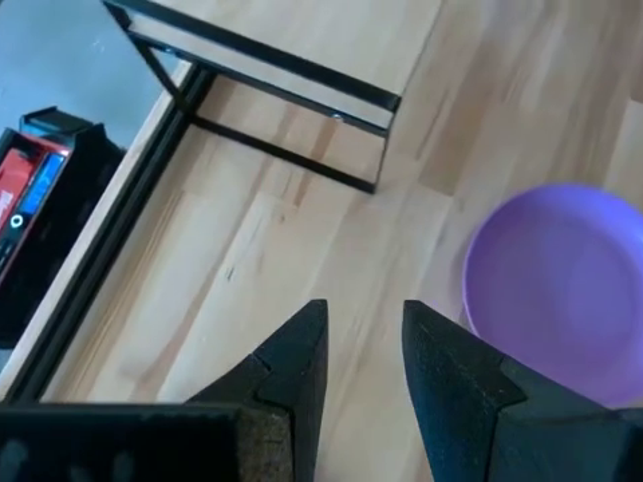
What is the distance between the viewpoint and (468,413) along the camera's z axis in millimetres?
68

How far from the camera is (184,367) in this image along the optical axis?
0.39 meters

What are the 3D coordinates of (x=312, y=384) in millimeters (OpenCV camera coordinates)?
(-2, 25, 76)

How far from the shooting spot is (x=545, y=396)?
60 mm

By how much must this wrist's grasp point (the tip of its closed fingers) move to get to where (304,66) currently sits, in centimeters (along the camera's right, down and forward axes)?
(-2.2, -12.3, 14.7)

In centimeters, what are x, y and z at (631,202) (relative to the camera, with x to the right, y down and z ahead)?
(30.5, -3.8, 41.6)

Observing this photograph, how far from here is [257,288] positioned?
0.41 metres

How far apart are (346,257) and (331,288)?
1.28 inches

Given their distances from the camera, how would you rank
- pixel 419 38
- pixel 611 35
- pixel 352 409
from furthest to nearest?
1. pixel 611 35
2. pixel 352 409
3. pixel 419 38

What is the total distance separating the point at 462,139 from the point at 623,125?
16.8 centimetres

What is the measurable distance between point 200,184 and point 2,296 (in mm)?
723

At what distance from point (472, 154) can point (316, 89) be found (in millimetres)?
217

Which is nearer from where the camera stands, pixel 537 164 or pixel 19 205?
pixel 537 164

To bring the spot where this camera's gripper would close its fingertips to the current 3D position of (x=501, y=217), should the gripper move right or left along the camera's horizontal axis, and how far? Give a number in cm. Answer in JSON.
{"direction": "right", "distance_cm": 15.4}

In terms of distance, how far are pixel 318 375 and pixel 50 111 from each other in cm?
114.7

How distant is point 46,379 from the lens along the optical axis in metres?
0.39

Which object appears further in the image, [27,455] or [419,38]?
[419,38]

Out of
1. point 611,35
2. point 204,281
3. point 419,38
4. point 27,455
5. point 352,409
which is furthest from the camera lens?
point 611,35

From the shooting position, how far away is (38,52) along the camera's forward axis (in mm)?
1479

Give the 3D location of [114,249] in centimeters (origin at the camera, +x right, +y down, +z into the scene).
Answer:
(-19.6, 0.8, 41.3)

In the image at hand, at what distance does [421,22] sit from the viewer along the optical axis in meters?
0.30

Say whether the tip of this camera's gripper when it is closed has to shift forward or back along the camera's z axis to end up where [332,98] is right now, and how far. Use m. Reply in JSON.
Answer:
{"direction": "forward", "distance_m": 0.173}

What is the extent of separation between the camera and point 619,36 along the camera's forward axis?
461 mm

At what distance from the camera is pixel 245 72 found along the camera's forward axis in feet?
0.98

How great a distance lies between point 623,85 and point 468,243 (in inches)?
9.70

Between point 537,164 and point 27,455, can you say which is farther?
point 537,164

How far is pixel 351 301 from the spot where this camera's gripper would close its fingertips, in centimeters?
29.6
